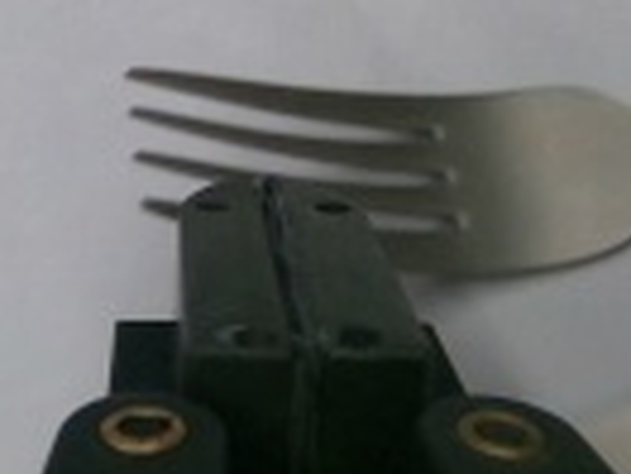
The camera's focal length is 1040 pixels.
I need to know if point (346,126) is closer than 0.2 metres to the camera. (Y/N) Y
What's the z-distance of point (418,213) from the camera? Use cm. 12.9 centimetres
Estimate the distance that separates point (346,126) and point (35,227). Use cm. 4.2 centimetres
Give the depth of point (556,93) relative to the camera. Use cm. 13.6 centimetres
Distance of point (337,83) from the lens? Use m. 0.138 metres
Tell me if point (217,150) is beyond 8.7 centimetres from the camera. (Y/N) Y
